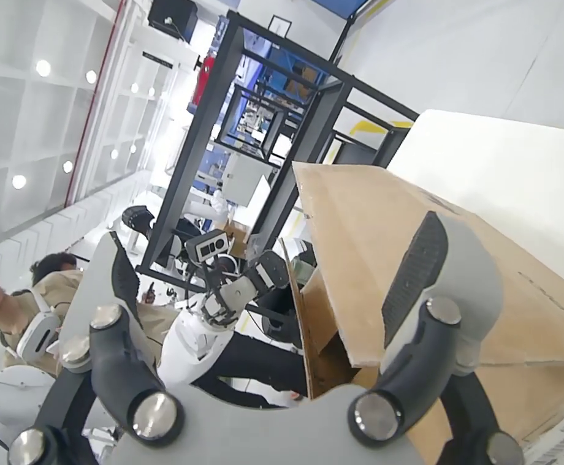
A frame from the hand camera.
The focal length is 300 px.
Tell me: the spot at pixel (x=536, y=35) or the spot at pixel (x=428, y=123), which is nearer the camera? the spot at pixel (x=428, y=123)
Between the spot at pixel (x=464, y=287) and the spot at pixel (x=49, y=310), which is nearer the lens? the spot at pixel (x=464, y=287)
What's the distance to the spot at pixel (x=303, y=432) from the camera position? Answer in millimeters. 63 millimetres
How far would I have to move to get from the spot at pixel (x=434, y=176) to the spot at pixel (x=316, y=343) in a straight line? Answer in millimeters. 359 millimetres
How far does the camera sit from the spot at pixel (x=434, y=176)? Answer in millimeters. 532 millimetres
Could you tell me how far apart the spot at pixel (x=464, y=287) and the spot at pixel (x=303, y=432) really are? Answer in millimeters. 51 millimetres
How far away does the spot at pixel (x=316, y=343) sit from the point where this was shot? Answer in millimeters. 403 millimetres
